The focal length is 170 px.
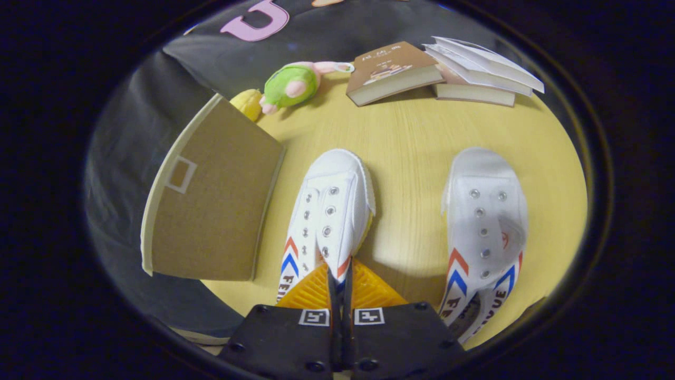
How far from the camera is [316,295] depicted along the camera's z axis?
3.51 inches

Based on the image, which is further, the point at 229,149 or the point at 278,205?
the point at 278,205

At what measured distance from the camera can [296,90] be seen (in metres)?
0.255

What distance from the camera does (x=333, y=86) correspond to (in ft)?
1.034

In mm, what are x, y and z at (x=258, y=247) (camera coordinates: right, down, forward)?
(-130, 91, 238)

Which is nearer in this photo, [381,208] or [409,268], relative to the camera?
[409,268]

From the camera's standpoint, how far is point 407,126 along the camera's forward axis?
0.672 ft

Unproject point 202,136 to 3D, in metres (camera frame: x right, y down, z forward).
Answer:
(-0.170, -0.084, 0.148)

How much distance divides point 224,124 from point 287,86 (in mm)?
162

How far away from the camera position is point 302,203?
0.161 m

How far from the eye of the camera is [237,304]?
0.741 feet

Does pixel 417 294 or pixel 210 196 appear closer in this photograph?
pixel 417 294

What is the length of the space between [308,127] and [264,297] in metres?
0.341

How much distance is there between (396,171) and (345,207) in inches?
3.75

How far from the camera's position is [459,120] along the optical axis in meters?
0.174

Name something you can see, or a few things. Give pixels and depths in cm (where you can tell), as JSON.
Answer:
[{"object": "closed brown book", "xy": [392, 71], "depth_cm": 18.5}, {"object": "yellow toy", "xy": [248, 103], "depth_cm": 37.0}, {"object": "open book", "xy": [480, 72]}, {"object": "storage box", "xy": [211, 211], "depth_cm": 16.8}]

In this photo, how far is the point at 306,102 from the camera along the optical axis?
335mm

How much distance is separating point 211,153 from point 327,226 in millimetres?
178
